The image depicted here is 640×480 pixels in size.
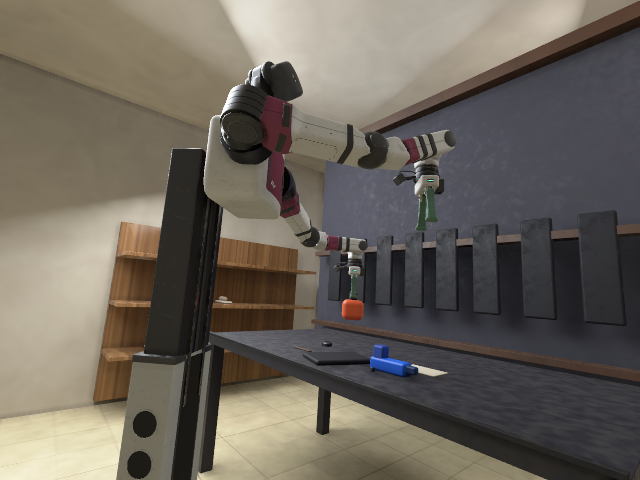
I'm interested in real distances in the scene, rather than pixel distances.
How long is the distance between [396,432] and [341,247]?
6.337 feet

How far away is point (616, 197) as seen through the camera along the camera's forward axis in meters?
1.52

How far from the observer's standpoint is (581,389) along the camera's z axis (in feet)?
3.79

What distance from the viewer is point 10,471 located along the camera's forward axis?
172.1 cm

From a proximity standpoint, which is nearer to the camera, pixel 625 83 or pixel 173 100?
pixel 625 83

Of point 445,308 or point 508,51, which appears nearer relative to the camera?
point 445,308

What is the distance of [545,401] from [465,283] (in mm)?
1061

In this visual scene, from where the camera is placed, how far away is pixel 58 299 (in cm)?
259.0

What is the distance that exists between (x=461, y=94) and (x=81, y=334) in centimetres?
342.6

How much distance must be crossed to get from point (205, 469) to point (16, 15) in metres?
3.08

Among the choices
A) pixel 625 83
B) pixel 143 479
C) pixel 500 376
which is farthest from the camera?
pixel 625 83

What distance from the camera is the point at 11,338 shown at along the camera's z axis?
239.7cm

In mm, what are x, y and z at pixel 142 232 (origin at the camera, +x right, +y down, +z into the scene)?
(-1625, -69, 2960)

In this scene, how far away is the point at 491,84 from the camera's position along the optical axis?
202.1 cm

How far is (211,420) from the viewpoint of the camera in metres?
1.86

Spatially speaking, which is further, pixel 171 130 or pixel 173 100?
pixel 171 130

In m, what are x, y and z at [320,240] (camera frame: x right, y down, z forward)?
(0.002, 0.002, 1.308)

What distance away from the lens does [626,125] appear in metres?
1.53

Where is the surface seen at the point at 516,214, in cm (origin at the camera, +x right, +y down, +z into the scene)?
(111.8, -14.5, 183.9)

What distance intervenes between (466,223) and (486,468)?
1.55m

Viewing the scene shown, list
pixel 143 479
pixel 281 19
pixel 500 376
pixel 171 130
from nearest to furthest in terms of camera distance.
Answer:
pixel 143 479 < pixel 500 376 < pixel 281 19 < pixel 171 130

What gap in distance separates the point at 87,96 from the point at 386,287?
3.02 meters

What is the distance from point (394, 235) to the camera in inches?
97.20
